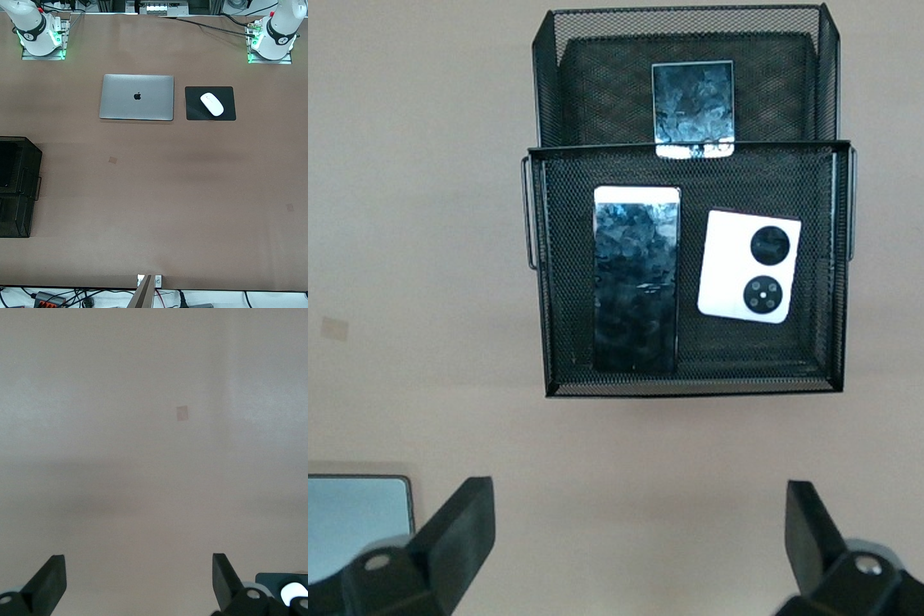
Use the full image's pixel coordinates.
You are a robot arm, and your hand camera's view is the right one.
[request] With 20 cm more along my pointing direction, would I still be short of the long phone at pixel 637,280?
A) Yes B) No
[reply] A
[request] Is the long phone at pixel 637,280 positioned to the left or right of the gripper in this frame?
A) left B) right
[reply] A
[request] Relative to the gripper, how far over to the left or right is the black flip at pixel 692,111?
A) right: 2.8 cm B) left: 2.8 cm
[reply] A
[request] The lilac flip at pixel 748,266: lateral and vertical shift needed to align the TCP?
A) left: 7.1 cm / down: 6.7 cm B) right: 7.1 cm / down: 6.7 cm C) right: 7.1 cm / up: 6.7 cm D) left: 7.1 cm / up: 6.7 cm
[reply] C
